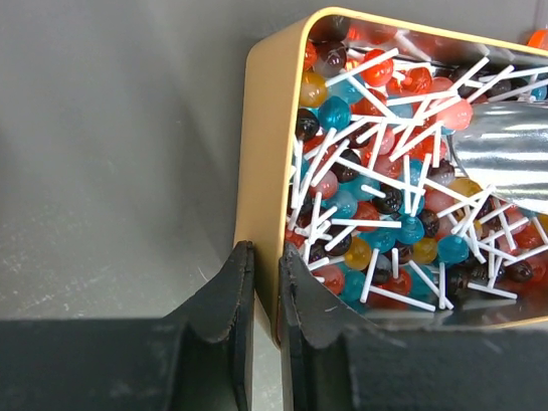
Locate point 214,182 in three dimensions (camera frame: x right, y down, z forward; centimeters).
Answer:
(-2.5, -1.0, 16.6)

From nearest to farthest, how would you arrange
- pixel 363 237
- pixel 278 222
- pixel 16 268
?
pixel 278 222
pixel 16 268
pixel 363 237

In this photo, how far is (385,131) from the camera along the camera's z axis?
164 mm

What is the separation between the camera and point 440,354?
32 mm

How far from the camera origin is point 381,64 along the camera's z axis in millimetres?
158

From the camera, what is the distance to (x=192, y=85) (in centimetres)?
15.4

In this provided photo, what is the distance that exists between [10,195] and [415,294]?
0.176m

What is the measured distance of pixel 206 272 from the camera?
0.174 meters

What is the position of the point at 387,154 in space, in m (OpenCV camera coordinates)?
(0.048, -0.022, 0.167)

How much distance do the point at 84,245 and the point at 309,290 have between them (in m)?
0.100

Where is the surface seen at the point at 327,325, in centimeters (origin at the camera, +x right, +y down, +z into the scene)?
(1.0, 2.3, 7.5)

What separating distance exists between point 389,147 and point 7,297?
6.38 inches

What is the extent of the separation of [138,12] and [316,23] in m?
0.066

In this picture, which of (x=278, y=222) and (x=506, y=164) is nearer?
(x=278, y=222)

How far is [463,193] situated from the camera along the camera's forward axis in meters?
0.185

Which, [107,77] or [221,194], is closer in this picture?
[107,77]

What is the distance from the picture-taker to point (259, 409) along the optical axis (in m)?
0.201

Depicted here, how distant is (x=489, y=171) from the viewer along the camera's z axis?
0.178 meters

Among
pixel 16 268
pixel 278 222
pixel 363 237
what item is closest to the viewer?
pixel 278 222

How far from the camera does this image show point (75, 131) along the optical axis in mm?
142

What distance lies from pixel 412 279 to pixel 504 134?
0.077 metres

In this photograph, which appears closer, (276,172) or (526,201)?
(276,172)

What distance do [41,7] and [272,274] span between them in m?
0.119
